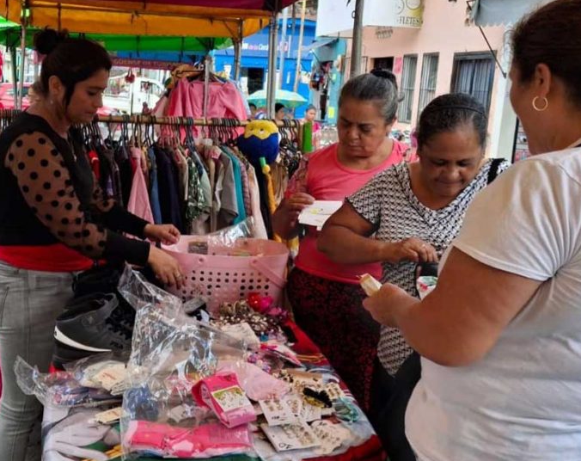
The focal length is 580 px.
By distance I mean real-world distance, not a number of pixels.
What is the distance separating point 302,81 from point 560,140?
15.0 m

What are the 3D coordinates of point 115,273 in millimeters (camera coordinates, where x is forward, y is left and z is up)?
(1713, 516, -126)

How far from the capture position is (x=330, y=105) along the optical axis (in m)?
14.4

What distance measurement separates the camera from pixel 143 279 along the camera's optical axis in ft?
5.67

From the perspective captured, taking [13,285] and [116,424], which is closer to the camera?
[116,424]

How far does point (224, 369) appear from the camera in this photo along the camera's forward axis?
54.0 inches

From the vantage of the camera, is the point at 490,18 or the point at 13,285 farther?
the point at 490,18

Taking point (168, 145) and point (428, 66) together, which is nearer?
point (168, 145)

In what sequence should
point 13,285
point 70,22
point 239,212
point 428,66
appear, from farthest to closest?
point 428,66
point 70,22
point 239,212
point 13,285

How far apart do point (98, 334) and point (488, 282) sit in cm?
101

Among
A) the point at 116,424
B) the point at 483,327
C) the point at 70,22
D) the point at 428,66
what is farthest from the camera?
the point at 428,66

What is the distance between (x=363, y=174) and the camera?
206 centimetres

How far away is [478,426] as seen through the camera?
3.04ft

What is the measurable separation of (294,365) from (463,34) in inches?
315

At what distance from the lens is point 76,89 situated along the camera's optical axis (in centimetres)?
178

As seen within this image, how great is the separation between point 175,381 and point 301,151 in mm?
1951

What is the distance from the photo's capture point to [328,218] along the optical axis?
184cm

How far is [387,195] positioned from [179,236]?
0.79 meters

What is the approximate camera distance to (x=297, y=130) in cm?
311

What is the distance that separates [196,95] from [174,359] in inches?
156

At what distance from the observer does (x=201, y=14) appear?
396 centimetres

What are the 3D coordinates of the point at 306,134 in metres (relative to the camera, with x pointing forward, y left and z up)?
(3.09, -0.08, 0.51)

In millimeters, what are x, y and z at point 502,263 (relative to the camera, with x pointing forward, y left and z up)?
(792, -290, -45)
